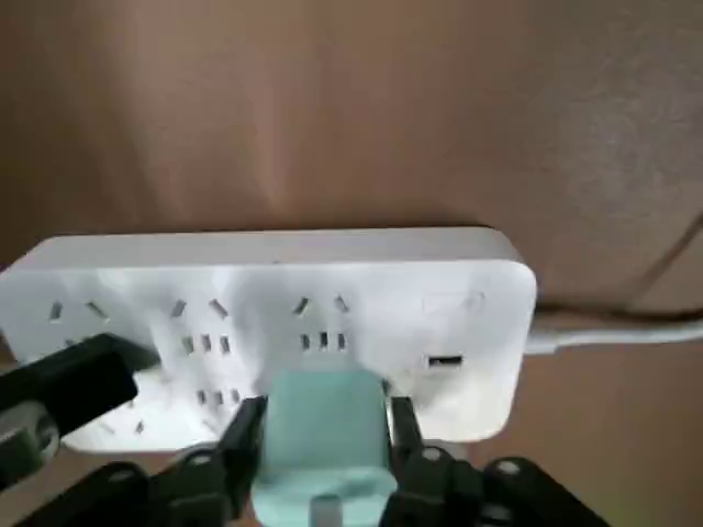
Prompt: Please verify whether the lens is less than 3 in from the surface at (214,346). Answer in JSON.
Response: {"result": false}

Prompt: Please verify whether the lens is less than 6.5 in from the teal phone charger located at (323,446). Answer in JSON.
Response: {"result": true}

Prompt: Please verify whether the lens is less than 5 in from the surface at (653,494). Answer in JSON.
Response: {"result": false}

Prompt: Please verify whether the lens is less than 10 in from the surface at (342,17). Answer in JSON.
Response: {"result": true}

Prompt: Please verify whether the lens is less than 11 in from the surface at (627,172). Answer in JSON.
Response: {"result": true}

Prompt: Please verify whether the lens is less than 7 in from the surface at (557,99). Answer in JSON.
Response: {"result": true}

